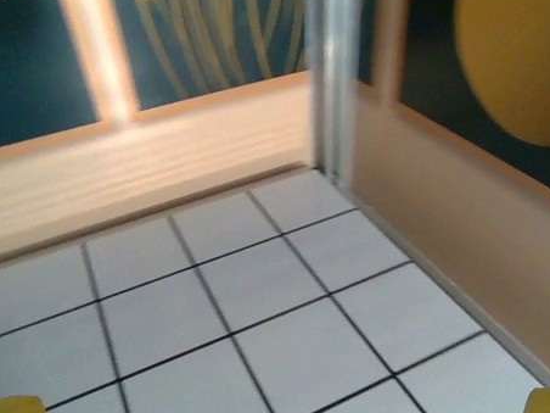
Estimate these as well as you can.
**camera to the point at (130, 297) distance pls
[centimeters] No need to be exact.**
The point at (130, 297) sits about 46 cm away.

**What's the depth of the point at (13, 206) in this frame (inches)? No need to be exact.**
Maybe 20 in.

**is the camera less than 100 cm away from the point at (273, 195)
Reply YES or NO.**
YES.

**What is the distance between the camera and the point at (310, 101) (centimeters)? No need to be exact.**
I'd estimate 62 cm.

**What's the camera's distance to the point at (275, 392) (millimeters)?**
Roughly 367 mm.

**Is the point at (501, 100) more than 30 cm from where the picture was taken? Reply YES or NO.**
YES.

